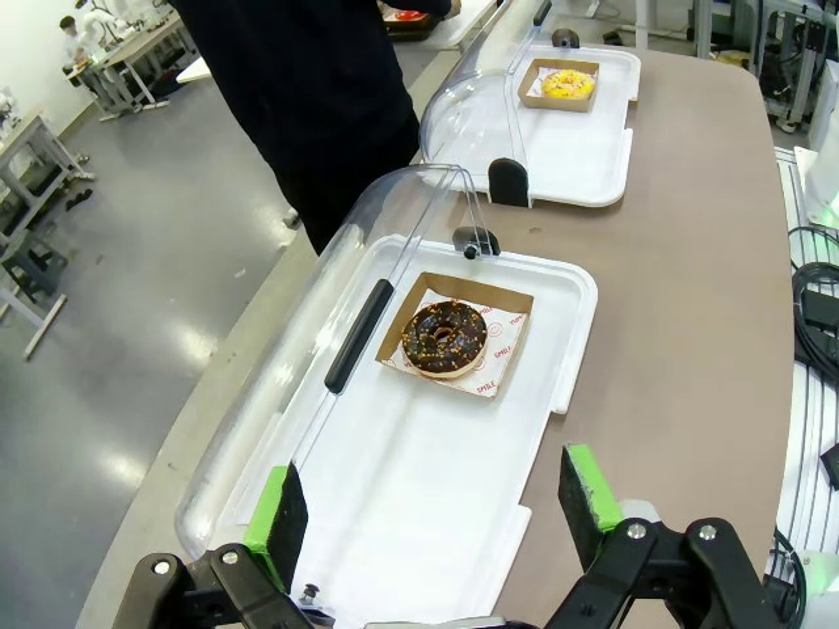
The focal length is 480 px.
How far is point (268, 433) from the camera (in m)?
0.334
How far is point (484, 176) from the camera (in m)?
0.669
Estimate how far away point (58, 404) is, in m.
1.946
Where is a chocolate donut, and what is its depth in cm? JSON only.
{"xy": [443, 340], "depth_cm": 51.2}
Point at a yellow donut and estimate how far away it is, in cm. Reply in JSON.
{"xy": [566, 84], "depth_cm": 71.5}
